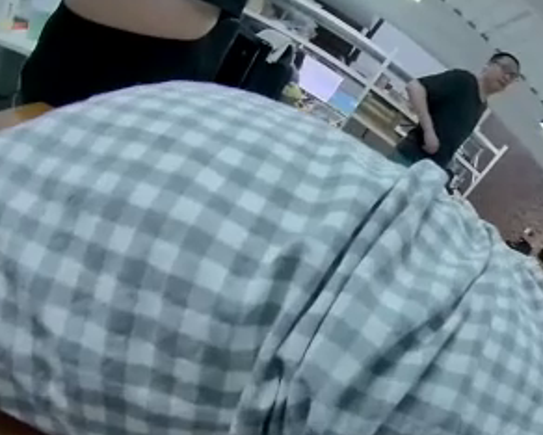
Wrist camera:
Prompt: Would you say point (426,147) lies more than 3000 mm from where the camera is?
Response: nope

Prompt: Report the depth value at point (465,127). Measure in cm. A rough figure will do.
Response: 141

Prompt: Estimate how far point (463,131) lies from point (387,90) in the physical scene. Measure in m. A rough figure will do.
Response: 2.21

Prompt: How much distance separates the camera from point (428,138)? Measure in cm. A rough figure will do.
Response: 142

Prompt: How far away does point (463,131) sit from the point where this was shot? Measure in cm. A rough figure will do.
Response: 142

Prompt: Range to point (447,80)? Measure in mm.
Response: 1367

